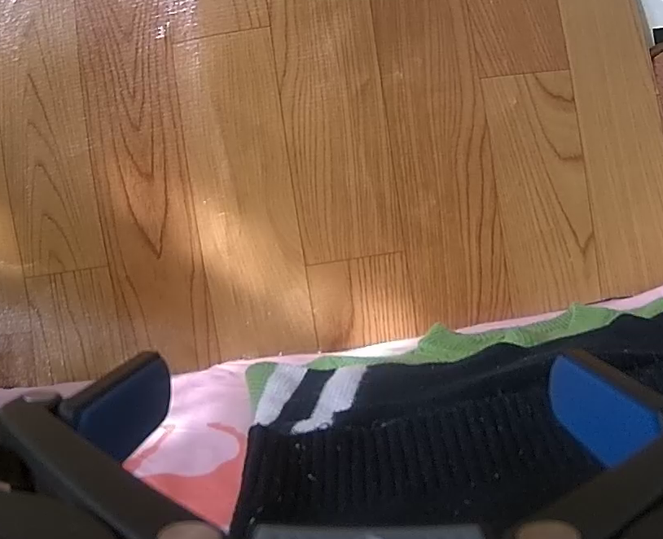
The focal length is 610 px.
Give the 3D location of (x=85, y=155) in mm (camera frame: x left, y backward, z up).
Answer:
(225, -506, 100)

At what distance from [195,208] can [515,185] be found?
0.949 ft

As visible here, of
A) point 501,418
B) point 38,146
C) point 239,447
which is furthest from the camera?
point 38,146

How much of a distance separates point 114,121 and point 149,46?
0.244 ft

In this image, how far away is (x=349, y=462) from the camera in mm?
267

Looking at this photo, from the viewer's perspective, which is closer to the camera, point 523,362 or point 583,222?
point 523,362

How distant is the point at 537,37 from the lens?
50.6 centimetres

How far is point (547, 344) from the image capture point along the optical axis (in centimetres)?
40.6

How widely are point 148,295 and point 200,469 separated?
0.805 ft

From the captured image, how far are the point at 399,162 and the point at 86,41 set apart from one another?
1.007 ft

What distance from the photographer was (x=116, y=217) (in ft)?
1.70

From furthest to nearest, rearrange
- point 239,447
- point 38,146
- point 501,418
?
1. point 38,146
2. point 239,447
3. point 501,418

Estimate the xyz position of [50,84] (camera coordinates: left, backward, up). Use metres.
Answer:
(0.262, -0.490, 0.164)

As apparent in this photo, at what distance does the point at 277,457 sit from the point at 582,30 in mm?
475

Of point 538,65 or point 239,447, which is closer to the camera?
point 239,447

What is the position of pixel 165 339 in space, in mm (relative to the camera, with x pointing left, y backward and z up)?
(152, -534, -66)

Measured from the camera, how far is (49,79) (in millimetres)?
489

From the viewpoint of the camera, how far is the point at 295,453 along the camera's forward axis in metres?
0.27

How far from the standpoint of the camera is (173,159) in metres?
0.51

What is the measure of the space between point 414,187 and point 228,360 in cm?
22.8

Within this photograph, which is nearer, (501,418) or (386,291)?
(501,418)

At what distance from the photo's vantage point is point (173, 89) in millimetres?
499

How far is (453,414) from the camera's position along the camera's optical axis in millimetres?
285
